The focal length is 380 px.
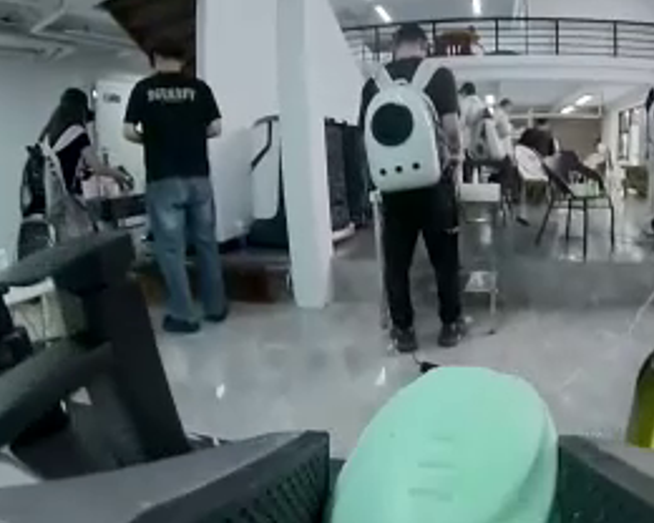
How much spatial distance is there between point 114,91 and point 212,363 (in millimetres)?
4700

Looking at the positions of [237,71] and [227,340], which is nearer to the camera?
[227,340]

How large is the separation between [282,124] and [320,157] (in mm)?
327

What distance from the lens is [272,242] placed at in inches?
125.34

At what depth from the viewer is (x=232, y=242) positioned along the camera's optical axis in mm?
3258

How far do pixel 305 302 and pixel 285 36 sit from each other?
1767 mm

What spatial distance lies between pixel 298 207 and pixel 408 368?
4.270 ft

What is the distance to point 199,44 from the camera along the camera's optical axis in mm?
2832

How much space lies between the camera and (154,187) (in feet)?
7.639

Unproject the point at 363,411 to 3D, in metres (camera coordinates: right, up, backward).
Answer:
(0.130, -0.617, -1.525)

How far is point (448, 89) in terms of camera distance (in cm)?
158.9

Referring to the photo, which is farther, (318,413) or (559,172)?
(559,172)

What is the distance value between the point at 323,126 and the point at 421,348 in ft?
5.206

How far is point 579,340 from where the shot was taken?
1.671 m

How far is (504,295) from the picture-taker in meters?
2.269

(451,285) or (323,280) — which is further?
(323,280)

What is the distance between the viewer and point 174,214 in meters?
2.394

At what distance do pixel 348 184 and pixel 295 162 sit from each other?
101.5cm

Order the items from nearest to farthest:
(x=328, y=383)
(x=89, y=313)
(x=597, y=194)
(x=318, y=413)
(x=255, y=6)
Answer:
(x=89, y=313) < (x=318, y=413) < (x=328, y=383) < (x=597, y=194) < (x=255, y=6)

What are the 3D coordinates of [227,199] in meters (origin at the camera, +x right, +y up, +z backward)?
(-0.812, 0.491, -3.166)

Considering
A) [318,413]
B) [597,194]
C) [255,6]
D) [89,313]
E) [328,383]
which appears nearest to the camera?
[89,313]

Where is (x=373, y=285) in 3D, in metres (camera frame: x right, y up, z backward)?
(0.314, -0.165, -2.628)

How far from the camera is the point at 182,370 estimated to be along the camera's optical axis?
2062mm
